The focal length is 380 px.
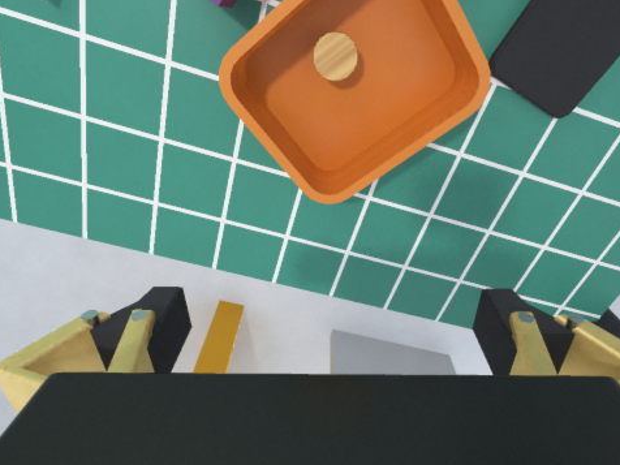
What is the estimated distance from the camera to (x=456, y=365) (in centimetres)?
160.8

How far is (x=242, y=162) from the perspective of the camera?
0.990 feet

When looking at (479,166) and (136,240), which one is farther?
(136,240)

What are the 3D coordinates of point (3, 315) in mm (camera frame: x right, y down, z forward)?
(-1190, 325, 1541)

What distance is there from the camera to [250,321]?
4.976ft

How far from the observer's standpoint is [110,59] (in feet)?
0.883

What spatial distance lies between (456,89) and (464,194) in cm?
9.1

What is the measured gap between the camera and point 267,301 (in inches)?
57.66

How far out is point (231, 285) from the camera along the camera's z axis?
1433 millimetres

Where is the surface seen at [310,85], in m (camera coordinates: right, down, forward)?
(0.001, -0.104, 0.268)

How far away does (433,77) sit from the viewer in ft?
0.860

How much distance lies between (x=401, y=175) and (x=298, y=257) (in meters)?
0.116

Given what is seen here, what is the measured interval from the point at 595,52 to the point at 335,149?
0.187 meters

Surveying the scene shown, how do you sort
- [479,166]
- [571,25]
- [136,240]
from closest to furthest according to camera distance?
[571,25] < [479,166] < [136,240]

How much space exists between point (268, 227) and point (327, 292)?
0.087 metres

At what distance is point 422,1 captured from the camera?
0.238 meters
